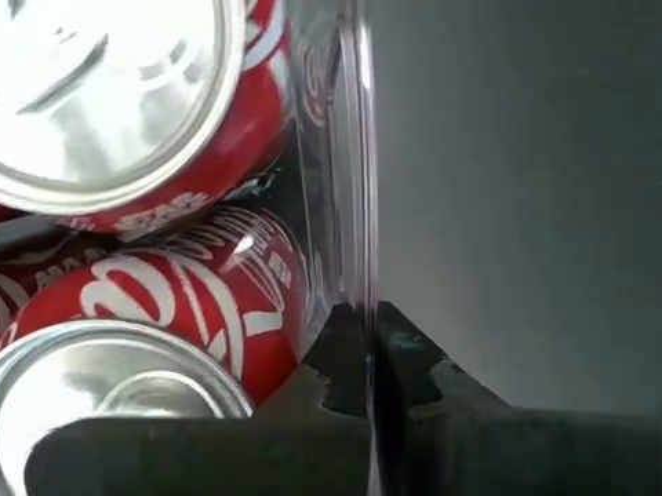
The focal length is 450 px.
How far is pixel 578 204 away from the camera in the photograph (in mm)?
219

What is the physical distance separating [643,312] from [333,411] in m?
0.242

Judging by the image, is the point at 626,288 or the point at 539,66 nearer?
the point at 539,66

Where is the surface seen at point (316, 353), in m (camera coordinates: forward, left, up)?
(0.078, 0.003, -0.018)

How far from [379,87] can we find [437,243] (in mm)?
76

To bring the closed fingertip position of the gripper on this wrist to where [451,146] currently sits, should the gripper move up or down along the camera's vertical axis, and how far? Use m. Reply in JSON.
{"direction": "up", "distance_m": 0.065}

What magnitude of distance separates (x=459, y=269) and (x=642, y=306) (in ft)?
0.337

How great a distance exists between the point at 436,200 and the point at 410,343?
136mm

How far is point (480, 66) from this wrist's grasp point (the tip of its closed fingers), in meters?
0.144

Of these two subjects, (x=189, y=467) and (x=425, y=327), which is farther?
(x=425, y=327)

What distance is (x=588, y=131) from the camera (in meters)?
0.211

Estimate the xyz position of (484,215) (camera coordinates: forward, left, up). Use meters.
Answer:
(0.214, -0.072, 0.015)

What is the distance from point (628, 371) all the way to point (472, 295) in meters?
0.103

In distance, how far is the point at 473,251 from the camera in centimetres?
21.8

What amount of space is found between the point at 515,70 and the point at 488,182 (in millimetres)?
49

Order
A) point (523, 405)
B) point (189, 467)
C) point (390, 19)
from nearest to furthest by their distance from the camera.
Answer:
point (189, 467) → point (390, 19) → point (523, 405)

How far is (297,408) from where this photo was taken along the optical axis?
0.060m

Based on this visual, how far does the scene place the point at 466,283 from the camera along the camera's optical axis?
0.222 meters

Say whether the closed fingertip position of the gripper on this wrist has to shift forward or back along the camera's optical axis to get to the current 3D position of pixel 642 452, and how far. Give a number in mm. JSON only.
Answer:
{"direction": "back", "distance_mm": 73}

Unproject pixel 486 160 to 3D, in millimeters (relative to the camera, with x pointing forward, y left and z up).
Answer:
(208, -70, 40)

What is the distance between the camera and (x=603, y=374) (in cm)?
24.5

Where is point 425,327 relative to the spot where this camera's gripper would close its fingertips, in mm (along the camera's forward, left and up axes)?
(115, -41, -20)

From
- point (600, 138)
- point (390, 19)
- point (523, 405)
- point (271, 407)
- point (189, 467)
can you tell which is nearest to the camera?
point (189, 467)

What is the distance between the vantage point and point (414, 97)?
19.6 cm

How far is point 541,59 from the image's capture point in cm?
20.0

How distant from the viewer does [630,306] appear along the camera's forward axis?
0.778ft

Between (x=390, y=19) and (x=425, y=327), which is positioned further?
(x=425, y=327)
